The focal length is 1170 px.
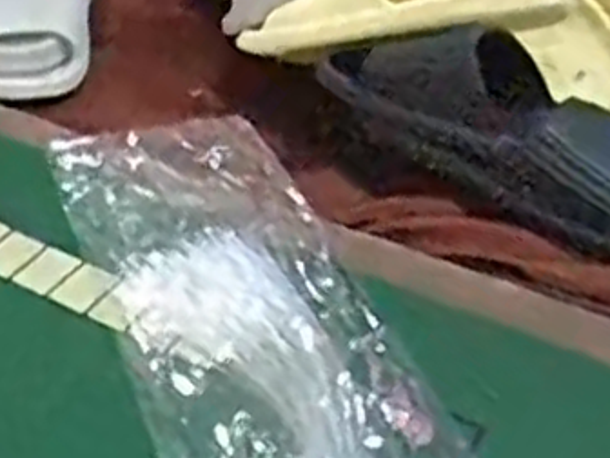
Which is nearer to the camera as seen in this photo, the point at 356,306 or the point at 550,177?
the point at 356,306

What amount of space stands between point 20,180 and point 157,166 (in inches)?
3.80

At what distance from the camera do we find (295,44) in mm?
902

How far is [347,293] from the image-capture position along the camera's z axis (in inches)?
28.18

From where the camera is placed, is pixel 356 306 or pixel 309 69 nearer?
pixel 356 306

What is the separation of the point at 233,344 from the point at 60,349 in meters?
0.100

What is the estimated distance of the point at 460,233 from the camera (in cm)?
77.2

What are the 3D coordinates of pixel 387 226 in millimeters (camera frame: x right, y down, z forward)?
(55, -2, 785)

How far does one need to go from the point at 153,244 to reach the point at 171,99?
0.222 meters

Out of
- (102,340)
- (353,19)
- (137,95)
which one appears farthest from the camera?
(137,95)

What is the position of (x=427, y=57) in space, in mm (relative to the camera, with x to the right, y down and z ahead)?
(86, -121, 818)

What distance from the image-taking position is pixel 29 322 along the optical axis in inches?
27.55

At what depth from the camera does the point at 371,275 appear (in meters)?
0.732

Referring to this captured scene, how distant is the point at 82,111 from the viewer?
966mm

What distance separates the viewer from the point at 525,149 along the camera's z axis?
788mm

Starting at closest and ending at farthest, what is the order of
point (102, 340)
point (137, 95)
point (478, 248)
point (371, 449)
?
point (371, 449) → point (102, 340) → point (478, 248) → point (137, 95)

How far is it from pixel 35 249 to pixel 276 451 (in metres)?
0.241

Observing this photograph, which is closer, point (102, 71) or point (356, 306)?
point (356, 306)

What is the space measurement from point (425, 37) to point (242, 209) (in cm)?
18.1

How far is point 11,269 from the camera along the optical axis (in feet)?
2.474

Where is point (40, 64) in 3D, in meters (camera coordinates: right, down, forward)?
(-0.218, -0.135, 0.945)

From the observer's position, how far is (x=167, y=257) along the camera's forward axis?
750 millimetres

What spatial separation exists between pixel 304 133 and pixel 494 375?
283 mm
